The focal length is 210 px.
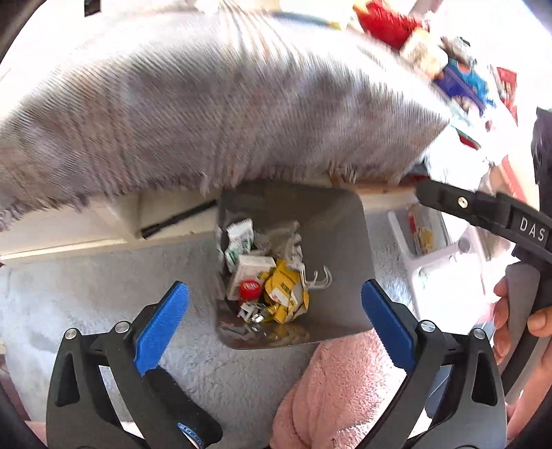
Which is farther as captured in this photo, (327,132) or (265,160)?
(265,160)

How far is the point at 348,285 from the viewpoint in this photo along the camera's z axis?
29.4cm

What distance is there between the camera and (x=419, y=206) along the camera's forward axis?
1.915 ft

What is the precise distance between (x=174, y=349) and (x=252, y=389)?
0.177 metres

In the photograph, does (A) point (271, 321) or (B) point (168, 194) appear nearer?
(A) point (271, 321)

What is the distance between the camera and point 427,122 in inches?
7.59

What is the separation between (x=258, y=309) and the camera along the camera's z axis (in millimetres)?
349

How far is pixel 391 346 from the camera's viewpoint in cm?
6.8

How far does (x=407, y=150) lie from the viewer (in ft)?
0.797

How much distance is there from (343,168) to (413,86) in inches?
5.88

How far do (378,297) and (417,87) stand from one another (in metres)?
0.266

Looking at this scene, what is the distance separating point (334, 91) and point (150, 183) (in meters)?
0.189

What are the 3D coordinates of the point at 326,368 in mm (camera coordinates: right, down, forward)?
(89, 257, 303)

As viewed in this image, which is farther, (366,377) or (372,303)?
(366,377)

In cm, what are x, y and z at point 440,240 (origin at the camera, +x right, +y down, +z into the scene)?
(48.3, 5.3, 48.7)

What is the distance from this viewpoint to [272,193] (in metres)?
0.263

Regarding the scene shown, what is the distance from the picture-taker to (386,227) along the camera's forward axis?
23.10 inches

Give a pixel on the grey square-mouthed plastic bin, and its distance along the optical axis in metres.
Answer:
[331,241], 0.326 metres
